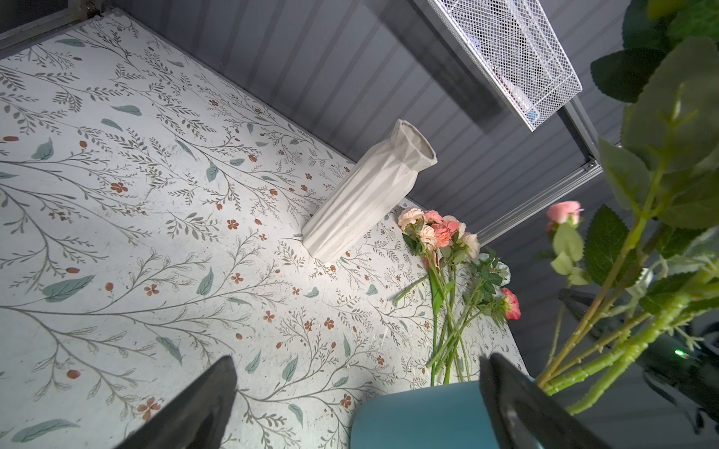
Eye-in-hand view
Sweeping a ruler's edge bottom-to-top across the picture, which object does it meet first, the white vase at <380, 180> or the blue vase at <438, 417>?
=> The blue vase
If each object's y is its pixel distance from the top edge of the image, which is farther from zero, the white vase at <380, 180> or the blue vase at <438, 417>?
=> The blue vase
